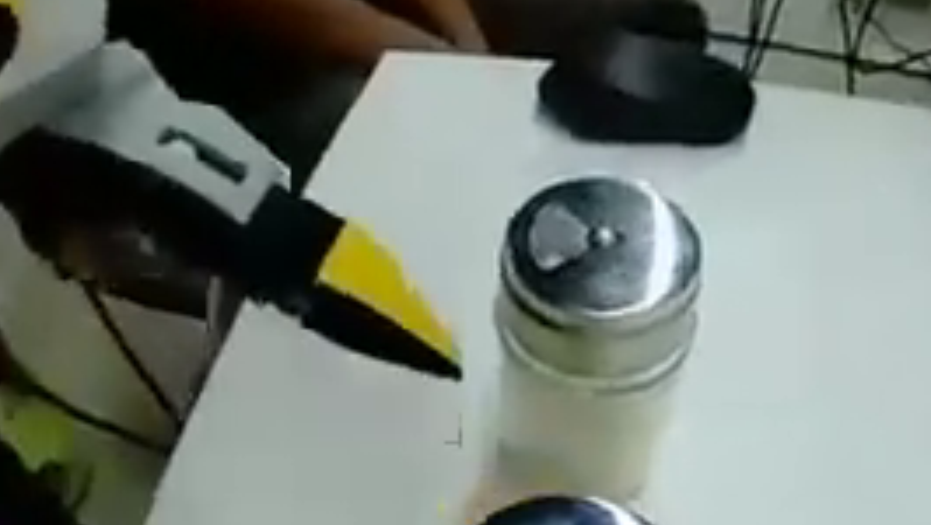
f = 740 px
Would the NumPy slice img[:, img.shape[1] // 2:] include the black mouse?
A. no B. yes
=> B
If air were blown at the black mouse from the photo's middle outward, which way would the black mouse be pushed, left or right?
A. right B. left
=> A
